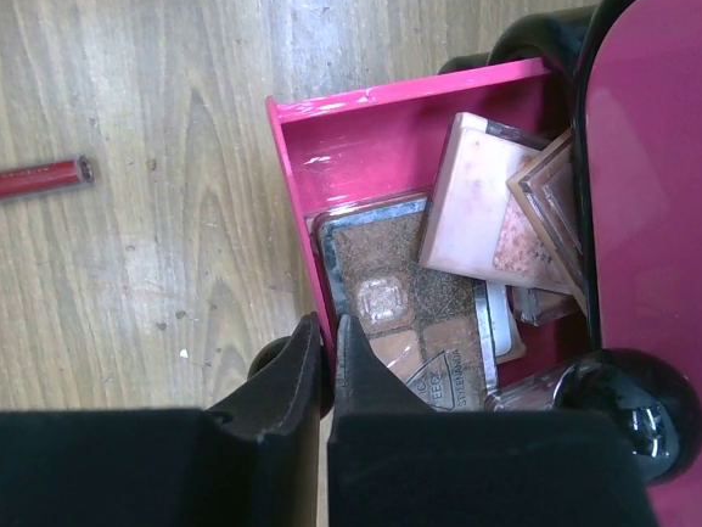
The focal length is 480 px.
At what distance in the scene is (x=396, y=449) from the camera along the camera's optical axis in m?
0.032

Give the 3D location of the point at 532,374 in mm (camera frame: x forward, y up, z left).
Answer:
(169, -39, -64)

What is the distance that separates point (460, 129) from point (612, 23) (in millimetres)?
44

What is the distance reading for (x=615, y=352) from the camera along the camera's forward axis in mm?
119

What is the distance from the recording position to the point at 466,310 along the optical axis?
0.156 meters

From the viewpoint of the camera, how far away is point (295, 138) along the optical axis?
0.143m

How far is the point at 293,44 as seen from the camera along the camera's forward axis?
8.80 inches

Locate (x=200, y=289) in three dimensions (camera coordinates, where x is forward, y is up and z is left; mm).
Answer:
(240, -13, 76)

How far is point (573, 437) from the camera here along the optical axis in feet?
0.107

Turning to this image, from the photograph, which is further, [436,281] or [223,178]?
[223,178]

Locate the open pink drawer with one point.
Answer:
(290, 174)

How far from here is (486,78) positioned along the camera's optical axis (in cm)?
13.5

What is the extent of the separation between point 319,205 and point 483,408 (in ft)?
0.291

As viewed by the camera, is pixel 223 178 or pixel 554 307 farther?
pixel 223 178

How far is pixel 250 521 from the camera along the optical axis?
0.180 feet

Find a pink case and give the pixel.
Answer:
(481, 197)

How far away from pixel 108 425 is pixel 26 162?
0.231 meters

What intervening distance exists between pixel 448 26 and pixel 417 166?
114mm

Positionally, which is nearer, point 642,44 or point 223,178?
point 642,44
